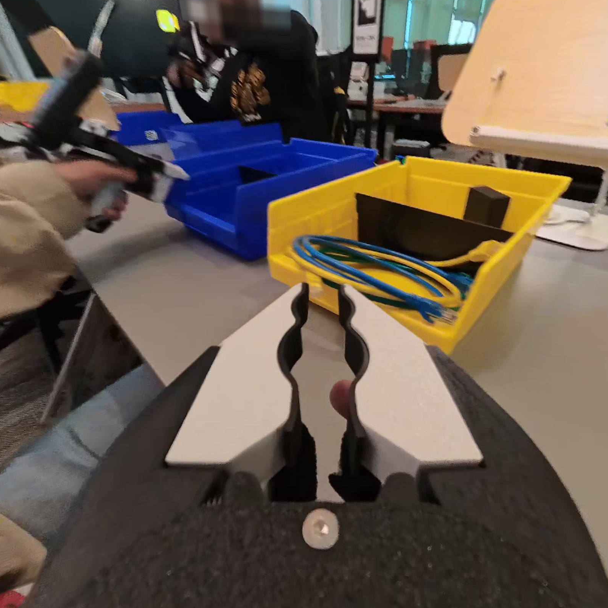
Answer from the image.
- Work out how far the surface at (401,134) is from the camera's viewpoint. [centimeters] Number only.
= 285.9
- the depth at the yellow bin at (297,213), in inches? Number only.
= 13.3
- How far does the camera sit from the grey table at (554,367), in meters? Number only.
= 0.245
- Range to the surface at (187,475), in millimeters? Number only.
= 62
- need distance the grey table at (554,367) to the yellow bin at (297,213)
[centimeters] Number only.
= 28.4
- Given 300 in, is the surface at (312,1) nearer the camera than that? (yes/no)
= yes
